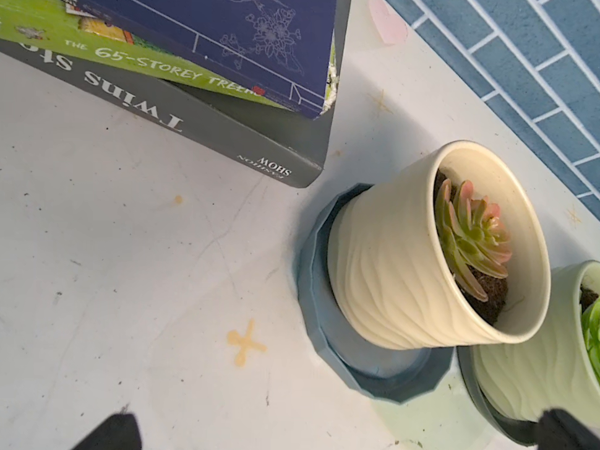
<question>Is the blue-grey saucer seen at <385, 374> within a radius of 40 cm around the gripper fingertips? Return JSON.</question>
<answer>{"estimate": true}</answer>
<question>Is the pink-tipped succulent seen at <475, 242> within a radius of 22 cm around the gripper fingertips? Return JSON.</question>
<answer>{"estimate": true}</answer>
